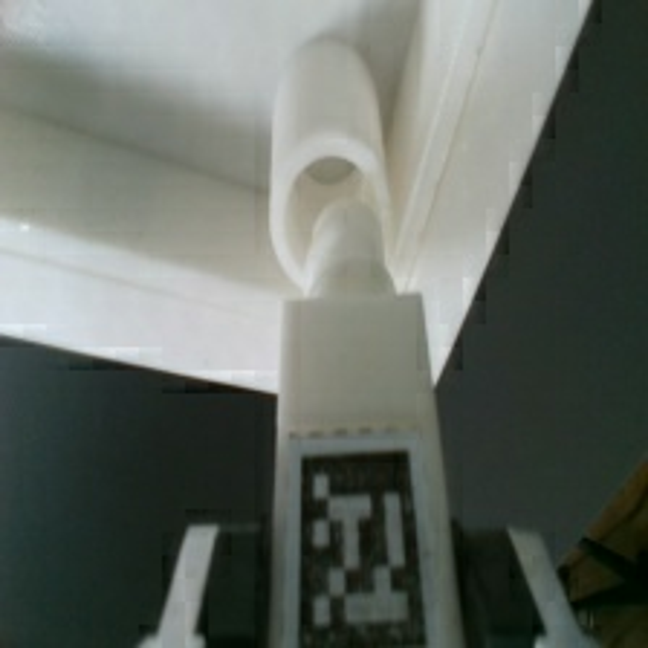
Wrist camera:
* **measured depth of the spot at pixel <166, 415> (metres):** 0.204
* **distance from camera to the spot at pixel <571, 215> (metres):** 0.164
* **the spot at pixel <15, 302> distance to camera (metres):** 0.134
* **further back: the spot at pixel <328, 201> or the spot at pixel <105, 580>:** spot at pixel <105, 580>
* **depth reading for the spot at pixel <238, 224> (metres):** 0.142
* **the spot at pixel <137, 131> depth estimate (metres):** 0.140
